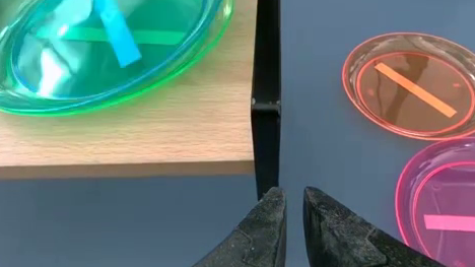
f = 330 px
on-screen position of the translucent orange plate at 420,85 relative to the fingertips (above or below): above
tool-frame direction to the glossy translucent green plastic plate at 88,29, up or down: up
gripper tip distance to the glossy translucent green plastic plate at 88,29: 0.164m
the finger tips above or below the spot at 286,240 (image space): above
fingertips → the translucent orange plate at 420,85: 0.298m
